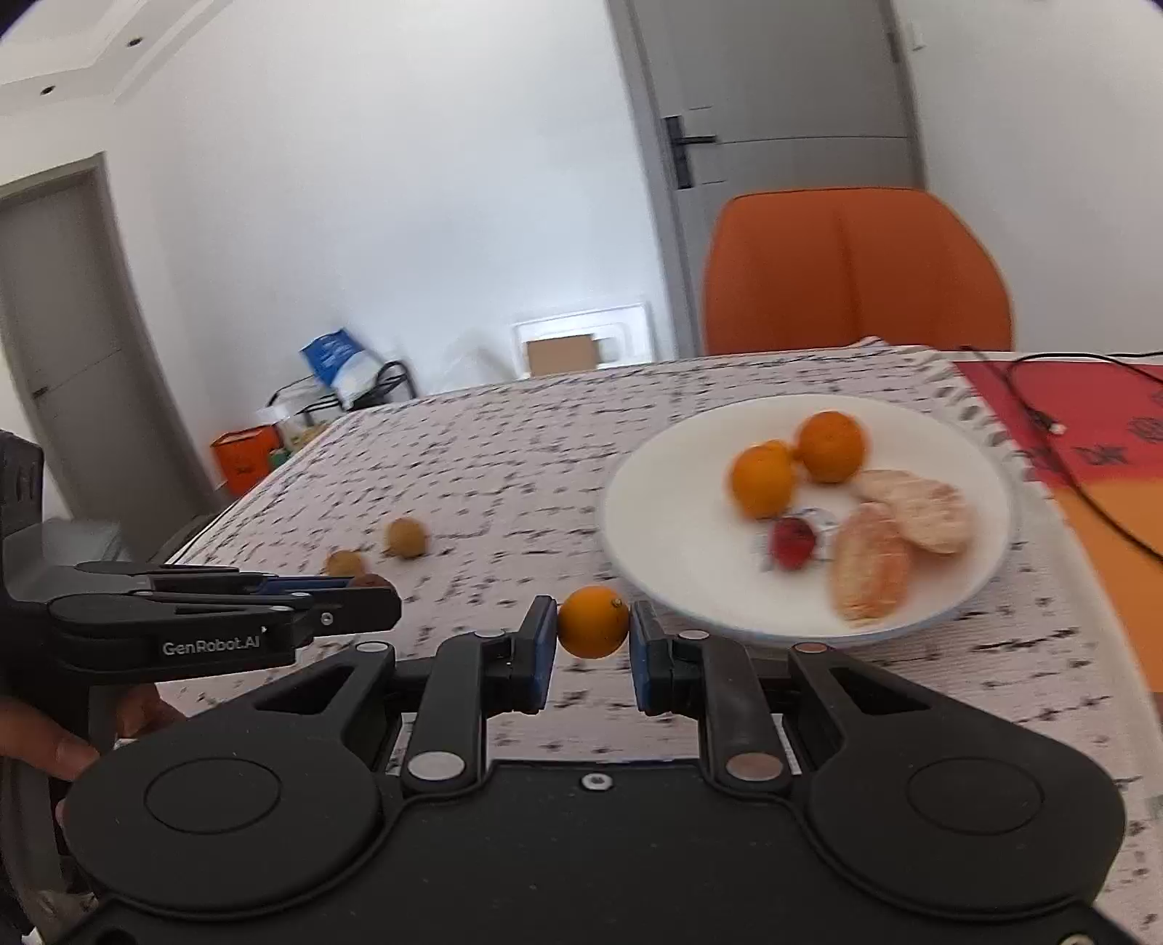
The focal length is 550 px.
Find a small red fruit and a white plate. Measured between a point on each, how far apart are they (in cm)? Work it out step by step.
Small red fruit: at (793, 539), depth ≈ 24.0 cm
White plate: at (676, 536), depth ≈ 28.1 cm
Gap in the image plane ≈ 5.0 cm
Depth gap = 28.1 − 24.0 = 4.1 cm
Straight-line distance = √(gap in the image plane² + depth gap²) = √(5.0² + 4.1²) = 6.5 cm
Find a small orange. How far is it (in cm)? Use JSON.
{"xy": [829, 444], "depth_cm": 28.1}
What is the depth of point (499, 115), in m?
1.449
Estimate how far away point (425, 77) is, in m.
1.399
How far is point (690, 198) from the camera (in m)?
1.488
